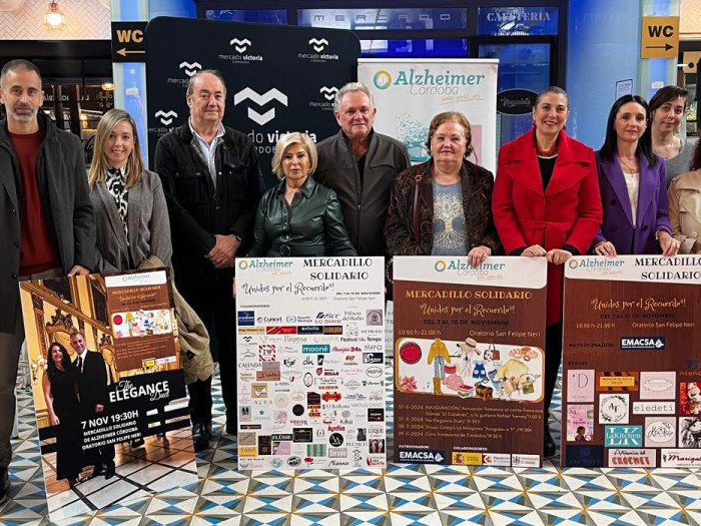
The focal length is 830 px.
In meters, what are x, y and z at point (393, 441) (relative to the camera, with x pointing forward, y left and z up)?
(4.06, -0.21, -0.87)

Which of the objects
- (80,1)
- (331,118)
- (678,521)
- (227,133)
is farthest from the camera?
(80,1)

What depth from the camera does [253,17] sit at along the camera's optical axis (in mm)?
7897

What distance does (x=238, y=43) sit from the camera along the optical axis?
5371 mm

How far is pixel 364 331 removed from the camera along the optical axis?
366 cm

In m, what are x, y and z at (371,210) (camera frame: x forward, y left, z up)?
(3.98, -0.10, 0.25)

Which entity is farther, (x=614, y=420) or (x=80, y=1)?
(x=80, y=1)

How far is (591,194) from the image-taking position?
3.71m

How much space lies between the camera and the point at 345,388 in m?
3.70

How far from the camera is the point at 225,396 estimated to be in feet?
13.6

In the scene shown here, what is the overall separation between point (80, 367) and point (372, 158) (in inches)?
64.3

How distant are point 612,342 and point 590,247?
0.44 m

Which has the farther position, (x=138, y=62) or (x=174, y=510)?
(x=138, y=62)

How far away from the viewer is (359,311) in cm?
364

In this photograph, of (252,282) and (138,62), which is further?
(138,62)

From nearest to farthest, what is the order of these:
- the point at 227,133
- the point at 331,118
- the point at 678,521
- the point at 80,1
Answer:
1. the point at 678,521
2. the point at 227,133
3. the point at 331,118
4. the point at 80,1

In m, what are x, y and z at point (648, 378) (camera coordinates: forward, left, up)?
(3.73, -1.32, -0.51)

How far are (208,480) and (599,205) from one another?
2115mm

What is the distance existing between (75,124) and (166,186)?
484 cm

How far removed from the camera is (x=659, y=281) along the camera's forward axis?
367 centimetres

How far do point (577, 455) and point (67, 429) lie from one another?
2.22 meters

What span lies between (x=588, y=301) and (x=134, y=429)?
6.68 ft

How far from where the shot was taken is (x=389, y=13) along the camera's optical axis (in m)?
7.90
